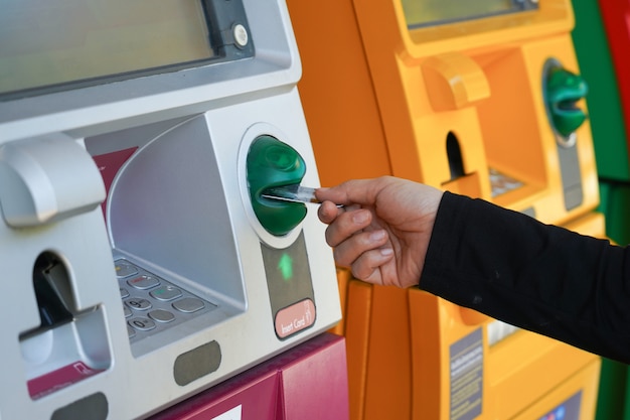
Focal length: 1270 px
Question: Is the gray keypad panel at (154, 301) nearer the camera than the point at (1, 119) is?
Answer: No

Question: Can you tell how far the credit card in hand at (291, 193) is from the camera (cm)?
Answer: 118.9 cm

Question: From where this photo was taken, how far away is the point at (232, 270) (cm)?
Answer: 118.1 cm

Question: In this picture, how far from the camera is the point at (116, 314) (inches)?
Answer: 42.3 in

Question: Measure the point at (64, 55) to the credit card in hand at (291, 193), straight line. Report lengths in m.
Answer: 0.241 m

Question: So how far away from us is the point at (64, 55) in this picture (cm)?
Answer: 113.1 cm

